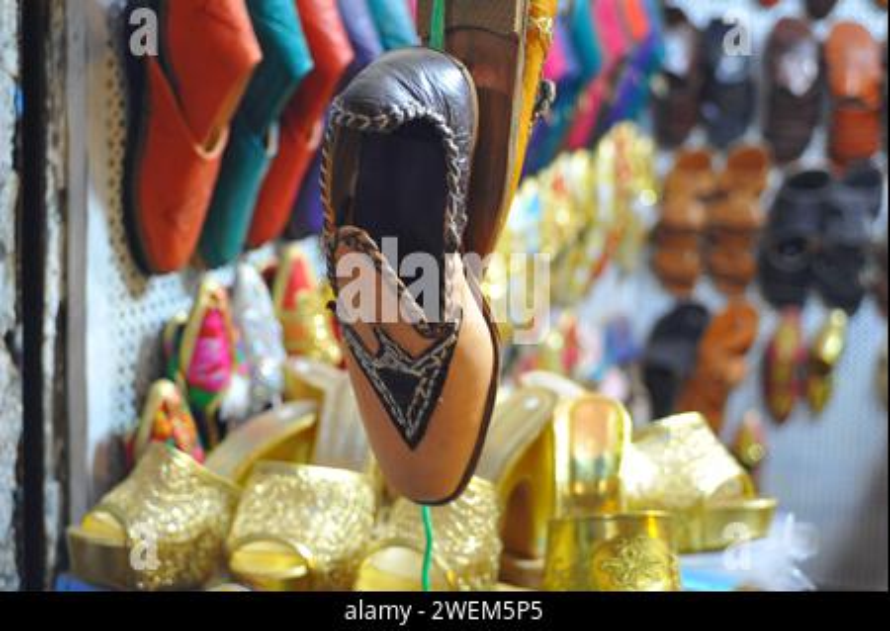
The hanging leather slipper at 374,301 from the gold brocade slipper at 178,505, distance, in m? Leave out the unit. 0.40
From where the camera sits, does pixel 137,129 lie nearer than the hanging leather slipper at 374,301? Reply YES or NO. NO
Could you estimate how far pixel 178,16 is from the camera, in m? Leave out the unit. 1.45
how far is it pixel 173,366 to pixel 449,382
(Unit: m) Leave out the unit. 0.51
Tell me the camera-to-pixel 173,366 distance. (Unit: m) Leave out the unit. 1.64
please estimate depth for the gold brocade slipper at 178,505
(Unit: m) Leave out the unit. 1.47
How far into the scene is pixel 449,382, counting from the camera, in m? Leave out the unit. 1.18
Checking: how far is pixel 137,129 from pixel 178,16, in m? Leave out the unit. 0.12
